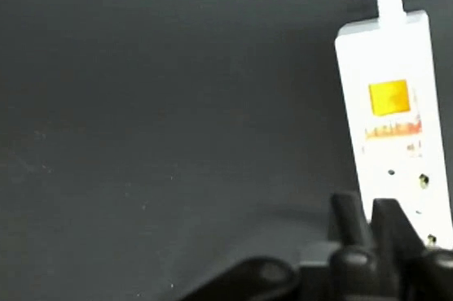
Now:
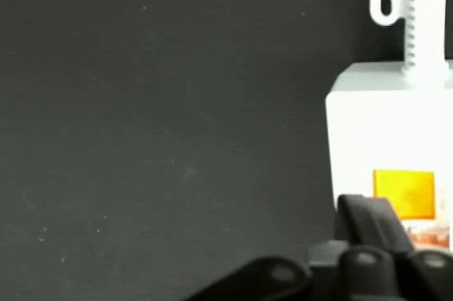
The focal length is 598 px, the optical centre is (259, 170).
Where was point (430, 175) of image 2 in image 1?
[404, 81]
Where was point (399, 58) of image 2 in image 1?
[376, 15]
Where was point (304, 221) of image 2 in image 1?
[323, 141]
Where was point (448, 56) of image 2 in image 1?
[405, 9]
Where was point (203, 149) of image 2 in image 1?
[247, 100]
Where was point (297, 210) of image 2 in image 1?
[318, 134]
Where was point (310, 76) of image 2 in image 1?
[317, 37]
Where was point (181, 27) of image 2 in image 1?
[227, 16]
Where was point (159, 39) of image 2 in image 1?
[211, 27]
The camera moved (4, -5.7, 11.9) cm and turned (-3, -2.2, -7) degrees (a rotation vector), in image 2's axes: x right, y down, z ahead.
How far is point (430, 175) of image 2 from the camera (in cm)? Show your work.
Match in image 1: (404, 81)
Lens distortion: small
With the camera's turn undone = (404, 81) rotated by (3, 2.2, 7) degrees = (442, 68)
Shift in y = 68 - 175 = -107 px
Pixels from centre = 68 - 170 = -102 px
Depth = (focal length * move down - pixels from centre * move ahead) / shift = (598 * (-5.7) - (-102) * 11.9) / (-107) = (-3408.6 - (-1213.8)) / (-107) = -2194.8 / (-107) = 20.5 cm
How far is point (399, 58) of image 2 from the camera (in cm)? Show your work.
Match in image 1: (376, 15)
Lens distortion: small
With the camera's turn undone = (376, 15) rotated by (3, 2.2, 7) degrees = (422, -3)
Shift in y = -3 - 58 = -61 px
Pixels from centre = -3 - 170 = -173 px
Depth = (focal length * move down - pixels from centre * move ahead) / shift = (598 * (-5.7) - (-173) * 11.9) / (-61) = (-3408.6 - (-2058.7)) / (-61) = -1349.9 / (-61) = 22.1 cm
